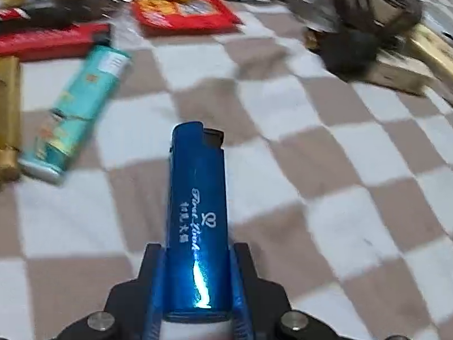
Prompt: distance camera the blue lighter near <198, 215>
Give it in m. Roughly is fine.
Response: 0.12 m.

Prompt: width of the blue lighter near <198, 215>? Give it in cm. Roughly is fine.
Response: Best guess: 2 cm.

